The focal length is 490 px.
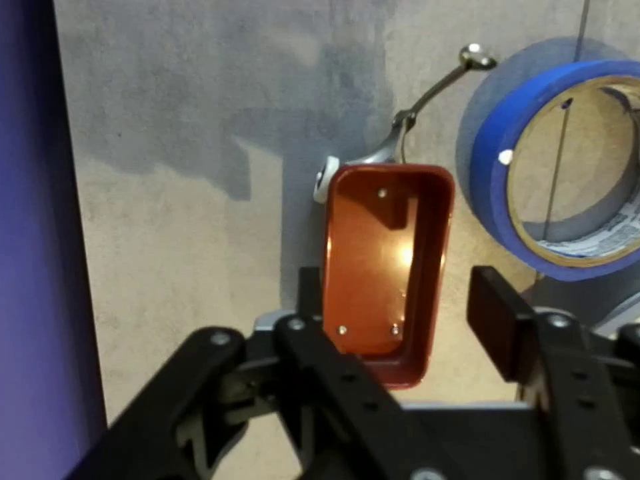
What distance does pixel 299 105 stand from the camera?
0.217m

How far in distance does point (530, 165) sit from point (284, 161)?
116mm

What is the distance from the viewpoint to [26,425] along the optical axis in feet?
0.848

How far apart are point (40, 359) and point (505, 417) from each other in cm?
23.7

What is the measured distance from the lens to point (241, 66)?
0.690 ft

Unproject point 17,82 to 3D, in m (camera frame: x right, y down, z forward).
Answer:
(-0.131, -0.068, 0.208)

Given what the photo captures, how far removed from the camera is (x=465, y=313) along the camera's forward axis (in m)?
0.253

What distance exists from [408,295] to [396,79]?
9.8 centimetres

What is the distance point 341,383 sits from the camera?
0.093 m

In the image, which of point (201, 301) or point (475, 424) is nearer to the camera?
point (475, 424)

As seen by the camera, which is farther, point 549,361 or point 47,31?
point 47,31

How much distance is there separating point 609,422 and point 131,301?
20.9cm

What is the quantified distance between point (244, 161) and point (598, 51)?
0.165 metres

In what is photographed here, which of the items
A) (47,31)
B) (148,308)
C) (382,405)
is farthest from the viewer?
(148,308)

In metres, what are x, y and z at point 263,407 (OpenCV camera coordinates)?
(-0.014, 0.041, 0.120)

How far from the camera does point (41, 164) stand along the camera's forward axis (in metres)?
0.220

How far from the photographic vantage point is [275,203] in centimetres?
22.9

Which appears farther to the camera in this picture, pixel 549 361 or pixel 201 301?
pixel 201 301

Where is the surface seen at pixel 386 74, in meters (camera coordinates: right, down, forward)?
(0.029, -0.073, 0.216)

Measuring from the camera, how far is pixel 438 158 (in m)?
0.229

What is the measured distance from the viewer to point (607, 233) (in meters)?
0.238

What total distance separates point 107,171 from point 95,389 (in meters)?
0.122

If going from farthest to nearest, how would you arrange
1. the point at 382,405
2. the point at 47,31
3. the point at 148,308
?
1. the point at 148,308
2. the point at 47,31
3. the point at 382,405
